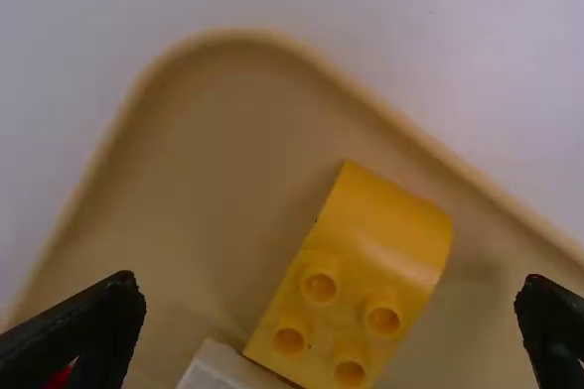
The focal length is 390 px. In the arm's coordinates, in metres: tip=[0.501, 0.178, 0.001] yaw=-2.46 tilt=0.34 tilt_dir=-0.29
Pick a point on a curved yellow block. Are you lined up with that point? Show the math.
Curved yellow block: pixel (363, 275)
Spot straight below the gripper: (328, 295)
Offset right in the image ~ 0.008 m
Offset up in the image ~ 0.007 m
Image right, in the arm's axes = (cos(yaw), sin(yaw)) = (cos(-2.46), sin(-2.46)) = (-0.777, -0.630)
Image up, in the arm's axes = (-sin(yaw), cos(yaw)) = (0.630, -0.777)
Move = offset right * image right + offset up * image up = 0.008 * (-0.777, -0.630) + 0.007 * (0.630, -0.777) = (-0.002, -0.010) m
Target = tip + move = (0.501, 0.178) + (-0.002, -0.010) = (0.499, 0.168) m
Distance to move = sqrt((-0.002)**2 + (-0.010)**2) = 0.010 m
Lined up (within 0.02 m)? 0.010 < 0.02, so yes
